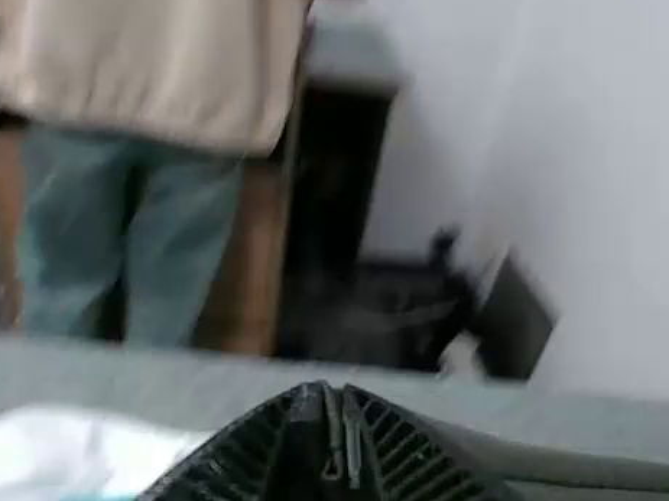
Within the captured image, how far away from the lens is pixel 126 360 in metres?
0.571

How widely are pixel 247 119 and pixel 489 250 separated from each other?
1.041 metres

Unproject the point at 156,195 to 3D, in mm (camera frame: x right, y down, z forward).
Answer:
(-283, -87, 1072)

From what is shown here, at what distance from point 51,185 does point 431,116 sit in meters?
1.153

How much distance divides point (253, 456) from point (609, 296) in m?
1.311

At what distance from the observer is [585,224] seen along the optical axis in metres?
1.383

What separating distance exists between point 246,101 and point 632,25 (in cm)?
77.5

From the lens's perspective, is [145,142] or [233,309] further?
[233,309]

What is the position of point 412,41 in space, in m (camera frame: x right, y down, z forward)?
(0.213, -0.568, 1.805)

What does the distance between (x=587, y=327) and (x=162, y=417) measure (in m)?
1.068

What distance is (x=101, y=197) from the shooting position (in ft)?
3.432

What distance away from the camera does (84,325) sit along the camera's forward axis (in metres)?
1.161

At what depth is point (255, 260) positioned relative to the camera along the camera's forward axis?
1338 mm

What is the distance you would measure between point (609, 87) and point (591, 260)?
0.353m

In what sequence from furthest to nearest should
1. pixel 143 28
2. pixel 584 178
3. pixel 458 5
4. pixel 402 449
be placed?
pixel 458 5, pixel 584 178, pixel 143 28, pixel 402 449

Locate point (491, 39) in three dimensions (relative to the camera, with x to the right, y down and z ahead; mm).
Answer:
(419, -560, 1755)

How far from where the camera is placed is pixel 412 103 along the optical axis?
6.186 feet

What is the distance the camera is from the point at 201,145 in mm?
1009

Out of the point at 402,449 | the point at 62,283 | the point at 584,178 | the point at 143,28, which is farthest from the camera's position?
the point at 584,178

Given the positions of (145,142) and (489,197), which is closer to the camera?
(145,142)

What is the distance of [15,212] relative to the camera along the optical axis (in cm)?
115.1

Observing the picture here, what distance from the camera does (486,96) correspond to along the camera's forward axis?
6.002 ft

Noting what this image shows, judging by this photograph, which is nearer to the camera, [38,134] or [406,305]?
[38,134]
